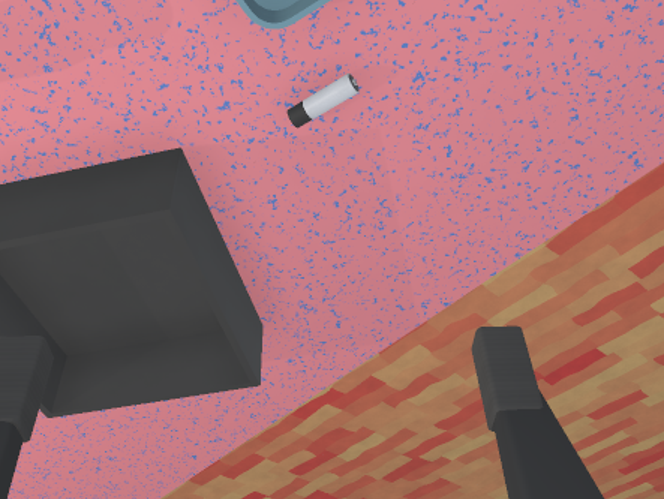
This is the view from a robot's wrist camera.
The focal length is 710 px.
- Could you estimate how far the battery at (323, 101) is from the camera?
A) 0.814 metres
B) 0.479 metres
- B
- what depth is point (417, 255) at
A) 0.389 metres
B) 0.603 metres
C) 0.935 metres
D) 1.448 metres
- B
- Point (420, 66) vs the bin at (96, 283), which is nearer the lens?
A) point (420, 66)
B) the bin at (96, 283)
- A
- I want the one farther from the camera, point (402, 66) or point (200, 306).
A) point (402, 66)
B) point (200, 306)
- B
